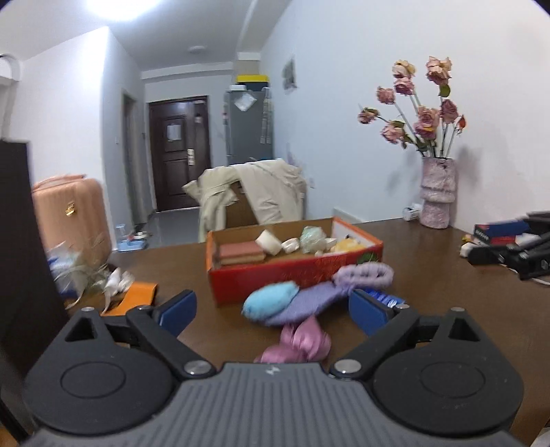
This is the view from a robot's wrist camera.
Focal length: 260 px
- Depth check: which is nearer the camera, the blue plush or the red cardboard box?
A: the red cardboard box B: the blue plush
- B: the blue plush
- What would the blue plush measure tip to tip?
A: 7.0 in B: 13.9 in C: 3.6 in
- C: 3.6 in
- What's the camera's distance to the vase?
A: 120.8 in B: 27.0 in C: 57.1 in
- B: 27.0 in
